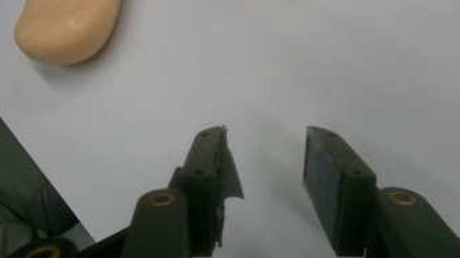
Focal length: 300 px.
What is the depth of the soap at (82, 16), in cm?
15.9
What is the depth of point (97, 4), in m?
0.160
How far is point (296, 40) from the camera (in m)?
0.163
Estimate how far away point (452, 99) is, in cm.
14.1
